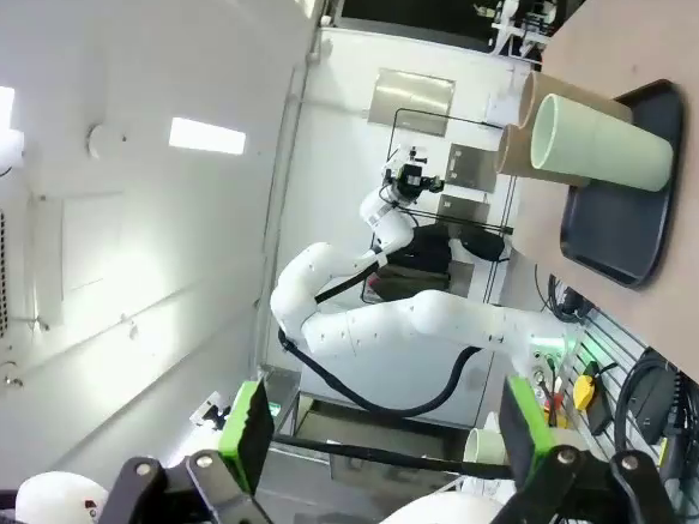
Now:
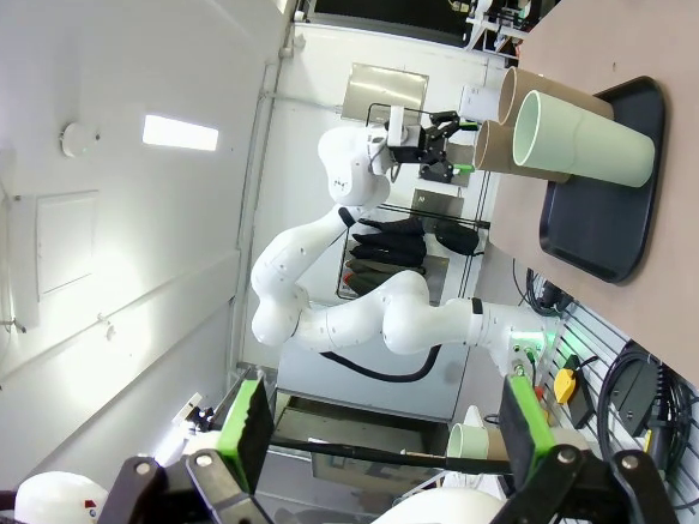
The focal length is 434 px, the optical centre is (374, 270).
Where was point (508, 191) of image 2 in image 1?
[531, 196]
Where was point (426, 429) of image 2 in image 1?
[448, 436]
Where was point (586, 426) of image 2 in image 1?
[604, 433]
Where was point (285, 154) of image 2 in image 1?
[312, 158]
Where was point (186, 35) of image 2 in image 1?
[212, 39]
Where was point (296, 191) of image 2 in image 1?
[322, 195]
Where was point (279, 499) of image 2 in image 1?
[299, 502]
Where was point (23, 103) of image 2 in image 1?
[49, 105]
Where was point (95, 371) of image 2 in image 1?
[117, 369]
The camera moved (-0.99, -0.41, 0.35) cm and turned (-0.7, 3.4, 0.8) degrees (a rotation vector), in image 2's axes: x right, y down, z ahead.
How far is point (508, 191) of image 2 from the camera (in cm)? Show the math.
Same point in image 1: (531, 196)
Lens distortion: too large to triangulate
Depth ≈ 104.3 cm
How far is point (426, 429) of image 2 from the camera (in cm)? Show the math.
Same point in image 1: (448, 436)
Lens distortion: too large to triangulate
Depth ≈ 494.7 cm
